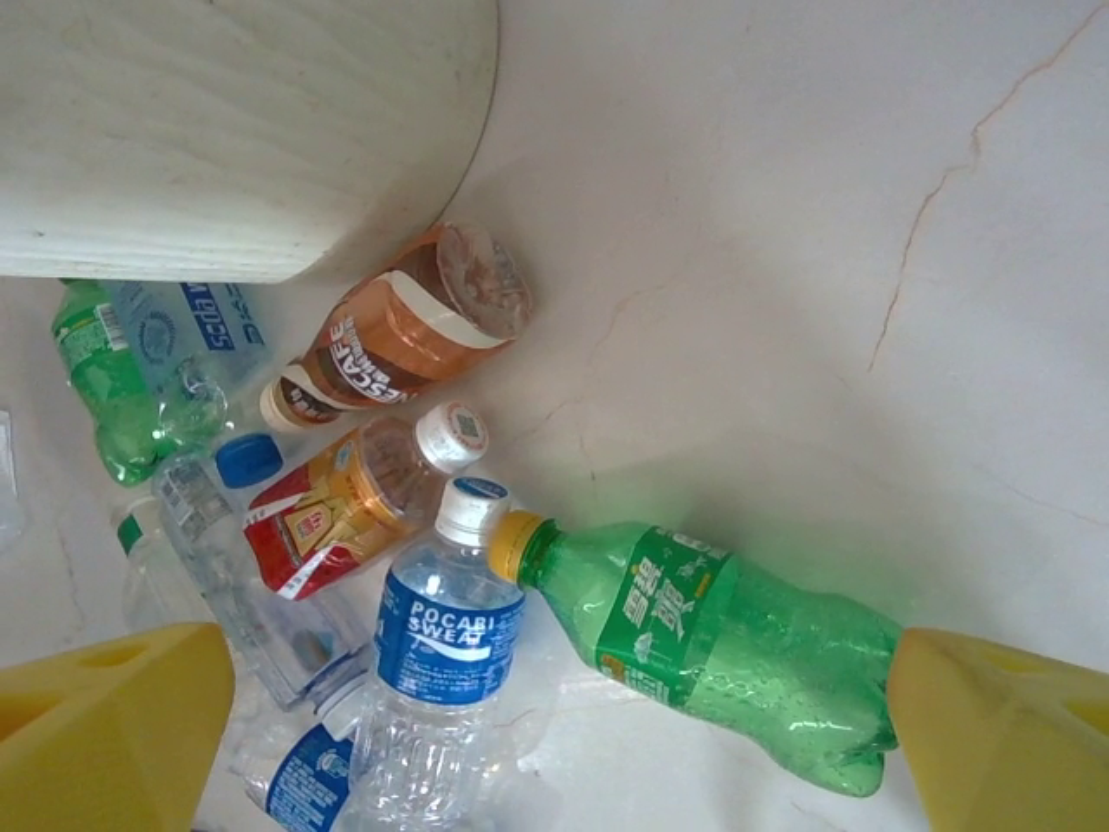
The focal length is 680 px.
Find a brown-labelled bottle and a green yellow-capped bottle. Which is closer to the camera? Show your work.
Brown-labelled bottle: at (399, 338), depth: about 27.7 cm
Green yellow-capped bottle: at (728, 642), depth: about 22.5 cm
Compare the depths: 22.5 < 27.7
Answer: green yellow-capped bottle
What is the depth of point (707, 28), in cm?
26.7
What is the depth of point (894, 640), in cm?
22.2
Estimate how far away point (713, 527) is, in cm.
28.2
